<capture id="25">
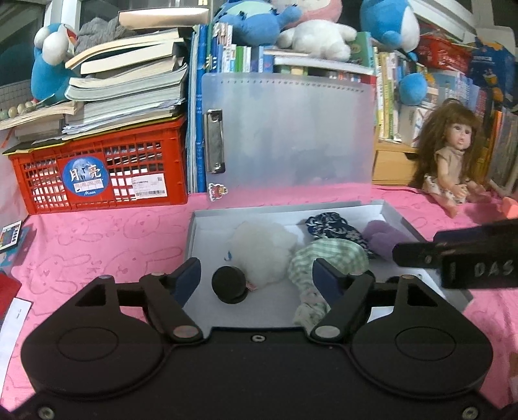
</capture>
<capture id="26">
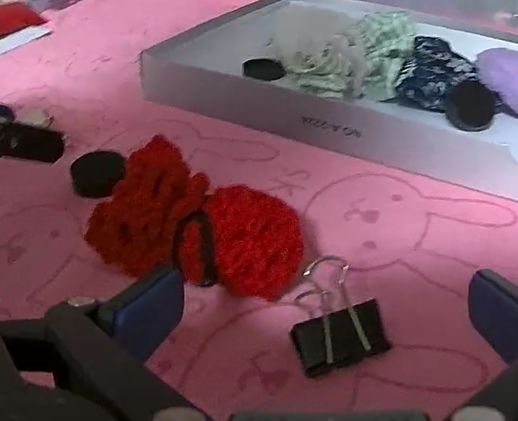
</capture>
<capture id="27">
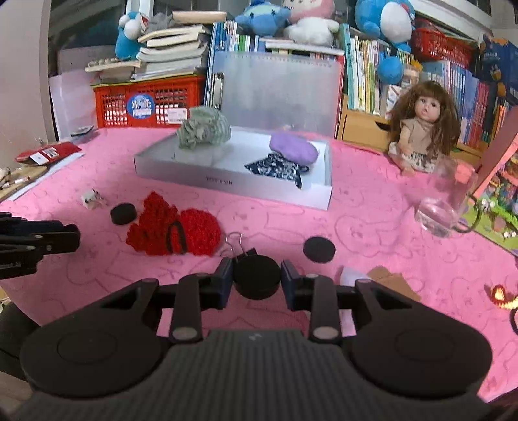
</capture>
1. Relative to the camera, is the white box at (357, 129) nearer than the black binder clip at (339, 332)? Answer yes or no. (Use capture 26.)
No
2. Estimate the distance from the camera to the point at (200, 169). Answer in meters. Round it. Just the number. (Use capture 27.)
0.32
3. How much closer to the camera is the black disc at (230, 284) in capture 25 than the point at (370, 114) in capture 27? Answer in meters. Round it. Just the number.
0.35
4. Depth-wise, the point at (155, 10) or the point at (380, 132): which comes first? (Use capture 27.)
point at (380, 132)
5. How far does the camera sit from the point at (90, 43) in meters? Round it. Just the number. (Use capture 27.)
0.52
